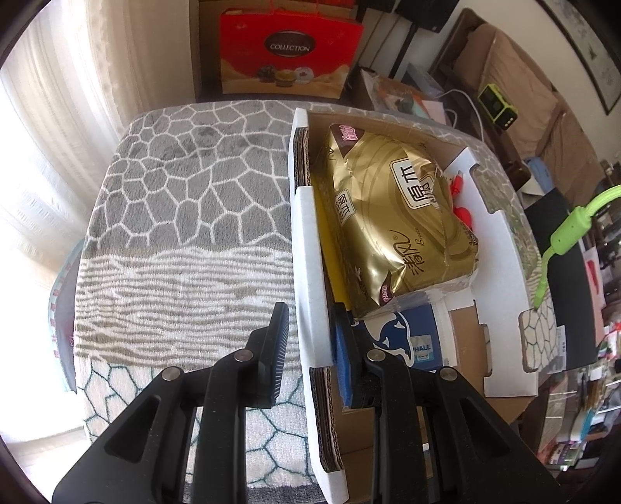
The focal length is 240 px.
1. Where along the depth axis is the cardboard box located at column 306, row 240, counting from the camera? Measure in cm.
11.7
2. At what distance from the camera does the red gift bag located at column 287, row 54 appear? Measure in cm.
42.7
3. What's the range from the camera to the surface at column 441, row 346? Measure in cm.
15.7
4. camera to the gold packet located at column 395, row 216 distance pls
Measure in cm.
12.9
